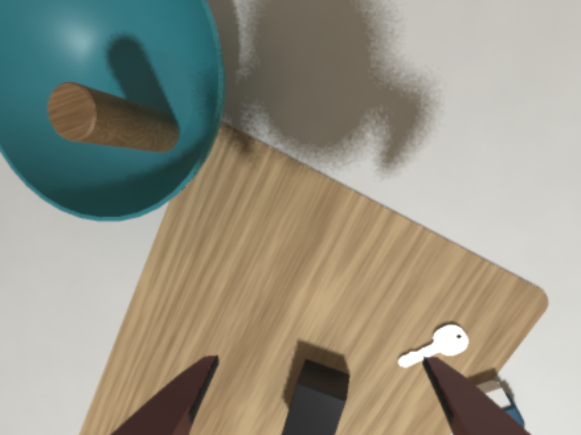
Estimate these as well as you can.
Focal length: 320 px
I need to point straight at the cylinder near 109,119. How much left/right, how much up/down? Reply in plain English. Translate 4.7 inches left and 3.6 inches up.
to point at the block near 315,409 how must the gripper move in left right and up down
Reply in plain English. Needs 0.1 inches left and 4.1 inches down to point at the block near 315,409.
need to line up on point 270,105, how much each way
Reply in plain English. That's 1.4 inches left and 4.2 inches up.
Does the key near 440,344 lie closer than 10 inches to the tips of the claw? Yes
In the photo, does the bowl near 106,53 appear to the left of the hand? Yes
Forward gap along the approach axis between gripper tips and the cylinder near 109,119? Reply in plain English. 3.3 inches ahead.
